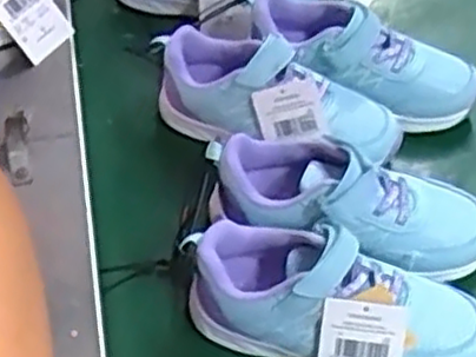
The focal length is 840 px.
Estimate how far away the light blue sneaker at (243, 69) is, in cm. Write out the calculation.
Opposite edges: (157, 97), (401, 127)
Real size across the view ≈ 18.0 cm
Apparent size = √((401 − 157)² + (127 − 97)²) = 246 px
Distance from the camera = focal length × real size ÷ apparent size = 840 × 18.0 ÷ 246 = 61.5 cm
